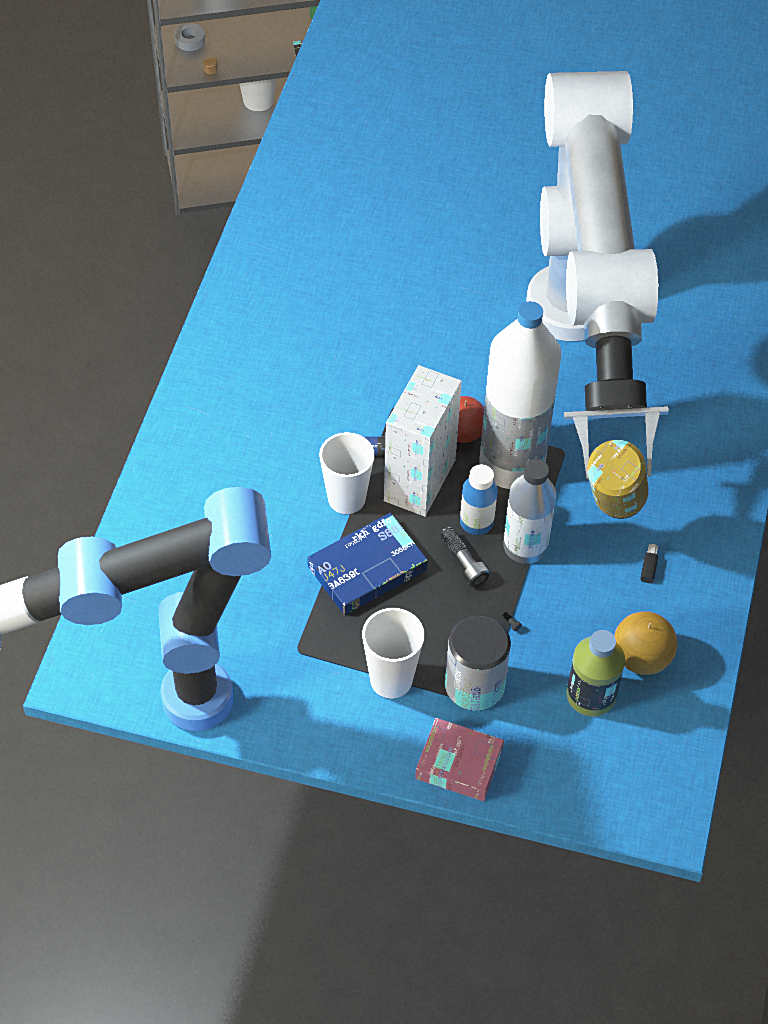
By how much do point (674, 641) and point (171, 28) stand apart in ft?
6.51

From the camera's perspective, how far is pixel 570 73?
2.45 meters

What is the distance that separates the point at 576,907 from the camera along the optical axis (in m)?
3.12

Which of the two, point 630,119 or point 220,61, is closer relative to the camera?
point 630,119

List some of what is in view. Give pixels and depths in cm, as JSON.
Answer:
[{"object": "plug", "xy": [649, 564], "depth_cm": 244.9}, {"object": "box", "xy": [421, 440], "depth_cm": 236.8}]

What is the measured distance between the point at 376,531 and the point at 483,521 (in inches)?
5.45

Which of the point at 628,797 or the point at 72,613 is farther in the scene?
the point at 628,797

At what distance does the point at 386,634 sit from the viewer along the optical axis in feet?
7.63

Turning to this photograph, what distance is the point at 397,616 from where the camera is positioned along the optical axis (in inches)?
90.44

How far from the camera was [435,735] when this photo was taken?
229.1 cm

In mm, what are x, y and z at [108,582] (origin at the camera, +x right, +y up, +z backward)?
(-293, -75, -2032)

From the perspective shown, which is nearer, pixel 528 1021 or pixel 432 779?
pixel 432 779

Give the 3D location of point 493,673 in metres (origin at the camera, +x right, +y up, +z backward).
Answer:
(0.130, -0.192, -2.265)

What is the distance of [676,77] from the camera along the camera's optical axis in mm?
2979

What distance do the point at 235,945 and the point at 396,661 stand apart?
101.2 cm

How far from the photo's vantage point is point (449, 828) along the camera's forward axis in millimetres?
3201

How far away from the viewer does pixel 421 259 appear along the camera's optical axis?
2.76 m

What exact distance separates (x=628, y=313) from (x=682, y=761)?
551 millimetres
